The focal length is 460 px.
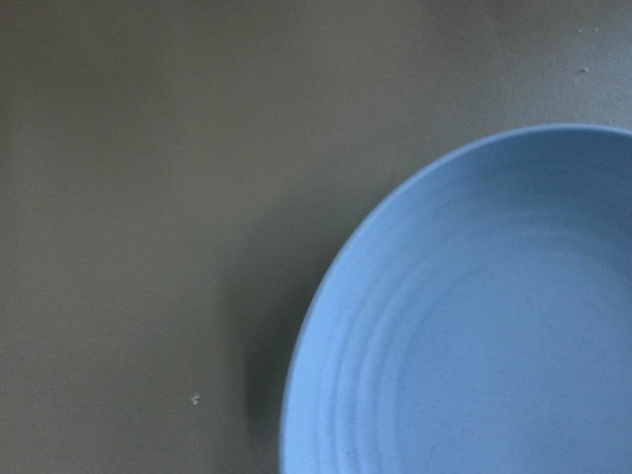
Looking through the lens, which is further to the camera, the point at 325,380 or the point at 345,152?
the point at 345,152

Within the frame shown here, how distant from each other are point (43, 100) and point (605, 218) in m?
0.234

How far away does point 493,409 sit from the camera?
0.183 metres

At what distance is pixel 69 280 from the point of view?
17.2 centimetres

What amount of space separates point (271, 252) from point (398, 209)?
5.3 cm

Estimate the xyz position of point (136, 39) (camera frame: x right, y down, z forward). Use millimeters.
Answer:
(-73, -82, 187)

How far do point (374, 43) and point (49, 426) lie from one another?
0.652 ft

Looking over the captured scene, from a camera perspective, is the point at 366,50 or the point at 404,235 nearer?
the point at 404,235

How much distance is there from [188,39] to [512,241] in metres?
0.158

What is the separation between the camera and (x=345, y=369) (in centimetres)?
17.0

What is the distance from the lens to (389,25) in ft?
0.664

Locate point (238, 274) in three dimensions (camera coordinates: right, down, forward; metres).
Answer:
(-0.031, 0.014, 0.181)

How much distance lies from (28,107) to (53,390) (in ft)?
0.356

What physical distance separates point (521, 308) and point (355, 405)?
8.0cm

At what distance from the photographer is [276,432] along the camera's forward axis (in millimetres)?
176

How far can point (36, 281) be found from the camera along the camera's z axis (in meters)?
0.171

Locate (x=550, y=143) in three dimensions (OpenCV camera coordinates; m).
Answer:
(0.091, -0.037, 0.178)

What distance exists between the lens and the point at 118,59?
18.5 centimetres

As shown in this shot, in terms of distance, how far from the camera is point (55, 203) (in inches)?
6.90

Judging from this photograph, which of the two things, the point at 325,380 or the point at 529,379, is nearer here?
the point at 325,380

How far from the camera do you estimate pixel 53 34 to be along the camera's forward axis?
0.600 ft
